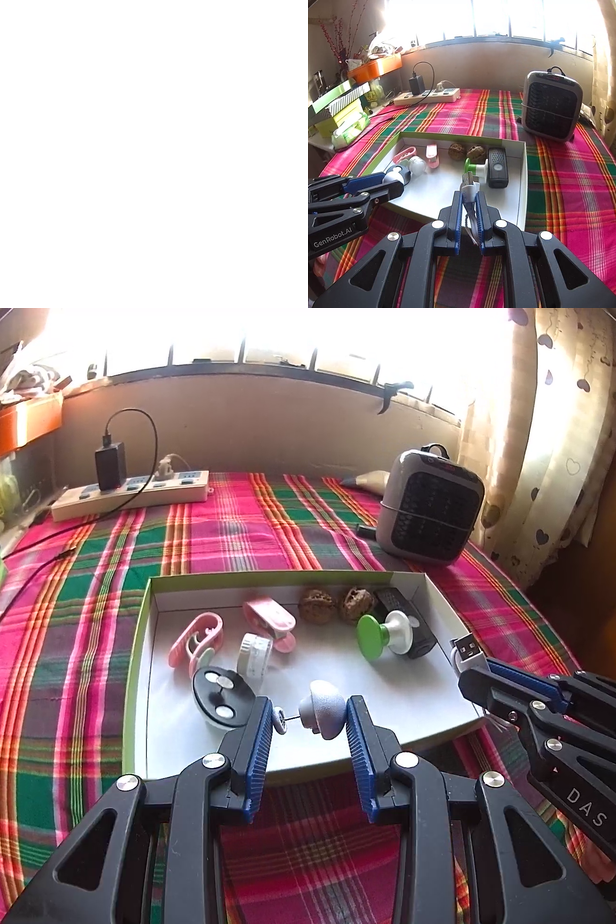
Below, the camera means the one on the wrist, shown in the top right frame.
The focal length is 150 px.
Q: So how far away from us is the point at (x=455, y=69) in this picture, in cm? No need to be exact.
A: It's about 55cm away.
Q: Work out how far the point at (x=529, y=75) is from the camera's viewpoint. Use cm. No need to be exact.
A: Somewhere near 22cm.
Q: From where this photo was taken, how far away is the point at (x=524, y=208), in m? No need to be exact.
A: That's 0.14m.
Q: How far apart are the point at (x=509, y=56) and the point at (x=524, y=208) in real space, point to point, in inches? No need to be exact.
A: Roughly 22in.
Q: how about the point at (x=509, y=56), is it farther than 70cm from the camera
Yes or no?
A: No.
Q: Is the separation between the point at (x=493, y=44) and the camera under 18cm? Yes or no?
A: No.
